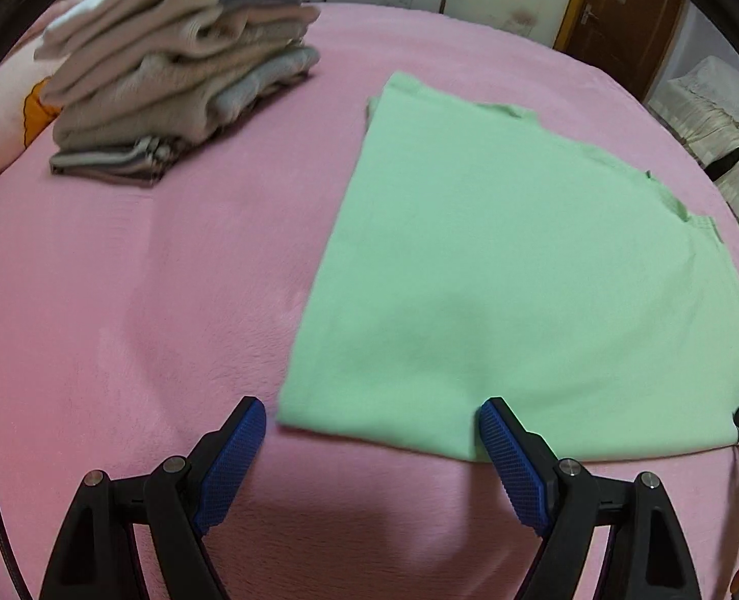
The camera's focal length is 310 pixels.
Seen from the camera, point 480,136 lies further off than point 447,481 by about 0.111 m.
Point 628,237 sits 0.180 m from the camera.
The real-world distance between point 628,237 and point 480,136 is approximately 0.143 m.
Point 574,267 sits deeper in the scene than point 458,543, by 0.067 m.
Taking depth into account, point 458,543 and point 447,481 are 0.027 m apart.
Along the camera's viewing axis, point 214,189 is 0.177 m out.
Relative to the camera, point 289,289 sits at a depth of 0.138 m.
